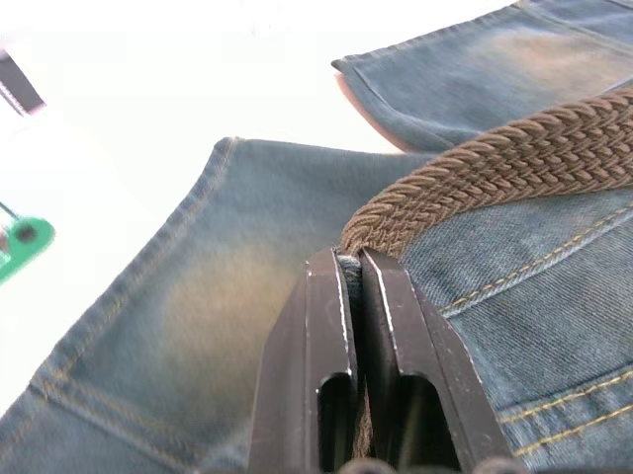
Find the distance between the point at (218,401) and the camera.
Close to 0.166 meters.

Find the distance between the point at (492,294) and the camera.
Close to 0.123 meters.

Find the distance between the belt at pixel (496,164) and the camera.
Close to 0.123 meters.

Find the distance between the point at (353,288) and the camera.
Close to 0.081 meters.

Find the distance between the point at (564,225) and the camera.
Close to 0.134 meters.

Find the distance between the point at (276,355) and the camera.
Close to 0.062 meters.

